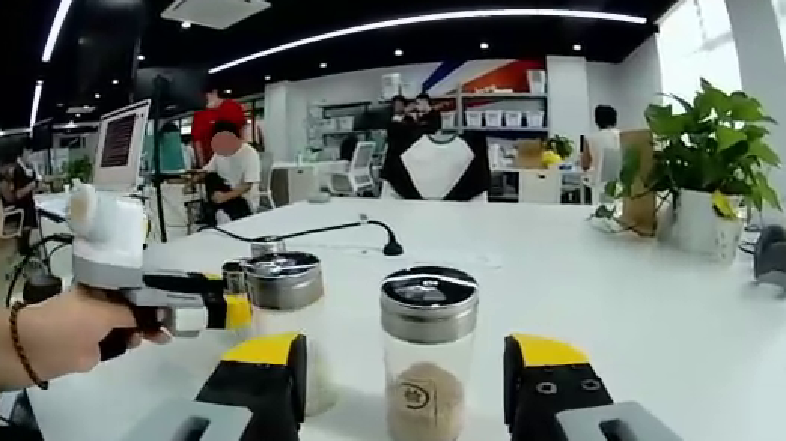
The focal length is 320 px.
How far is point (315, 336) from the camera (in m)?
0.191
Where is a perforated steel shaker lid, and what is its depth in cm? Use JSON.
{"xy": [429, 301], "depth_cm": 14.8}
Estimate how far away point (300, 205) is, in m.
1.095
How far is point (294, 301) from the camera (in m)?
0.180
